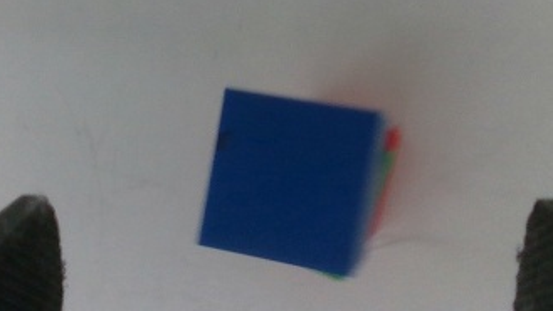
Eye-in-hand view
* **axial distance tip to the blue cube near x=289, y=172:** 4 inches
